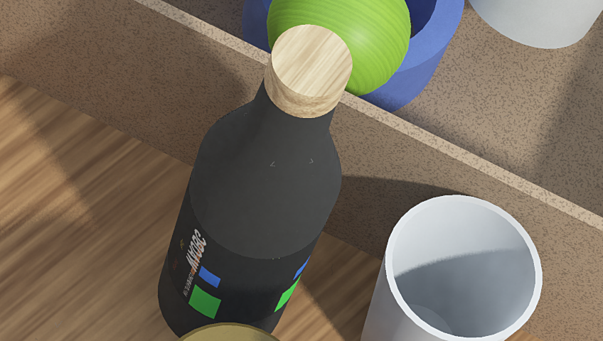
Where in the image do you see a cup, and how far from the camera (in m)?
(454, 275), 0.887 m

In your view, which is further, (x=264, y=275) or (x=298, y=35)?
(x=264, y=275)

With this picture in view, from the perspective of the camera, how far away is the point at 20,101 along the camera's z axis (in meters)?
0.930

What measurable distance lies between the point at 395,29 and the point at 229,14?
0.442ft

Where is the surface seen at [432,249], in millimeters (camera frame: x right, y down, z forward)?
(59, 36, 872)

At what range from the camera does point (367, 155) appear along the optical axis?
2.796 ft

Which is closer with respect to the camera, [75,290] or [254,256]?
[254,256]

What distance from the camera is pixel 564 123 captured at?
977 millimetres

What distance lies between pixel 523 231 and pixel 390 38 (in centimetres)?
10.5

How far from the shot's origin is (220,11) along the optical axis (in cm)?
96.9

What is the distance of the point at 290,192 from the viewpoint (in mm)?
754

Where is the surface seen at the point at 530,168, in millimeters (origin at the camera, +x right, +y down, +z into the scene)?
(114, -1, 962)

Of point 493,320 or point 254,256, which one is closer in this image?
point 254,256

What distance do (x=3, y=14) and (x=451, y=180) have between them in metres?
0.221

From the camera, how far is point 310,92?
695 mm

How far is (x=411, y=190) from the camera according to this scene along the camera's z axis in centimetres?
86.1

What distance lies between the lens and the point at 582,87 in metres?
0.989
